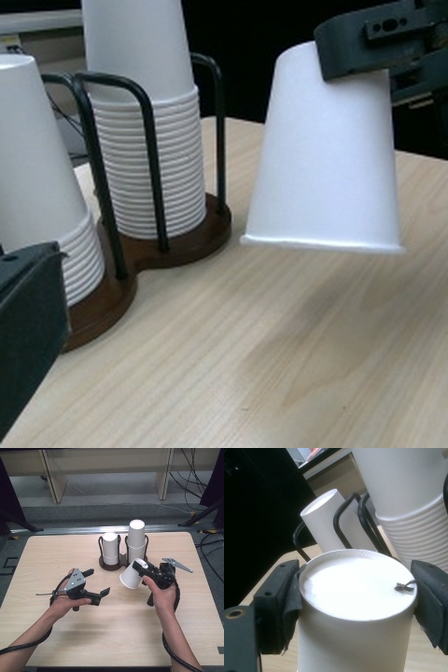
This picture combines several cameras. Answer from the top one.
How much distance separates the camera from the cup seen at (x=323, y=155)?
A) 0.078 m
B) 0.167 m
B)
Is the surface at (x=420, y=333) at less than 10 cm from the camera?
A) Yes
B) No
B)
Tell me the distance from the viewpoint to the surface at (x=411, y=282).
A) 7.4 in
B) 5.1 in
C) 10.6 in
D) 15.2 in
C)
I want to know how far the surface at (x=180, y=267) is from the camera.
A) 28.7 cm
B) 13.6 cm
A)
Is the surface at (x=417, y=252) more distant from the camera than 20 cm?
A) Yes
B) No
A)
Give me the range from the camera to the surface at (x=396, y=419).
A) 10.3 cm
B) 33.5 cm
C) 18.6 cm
C)
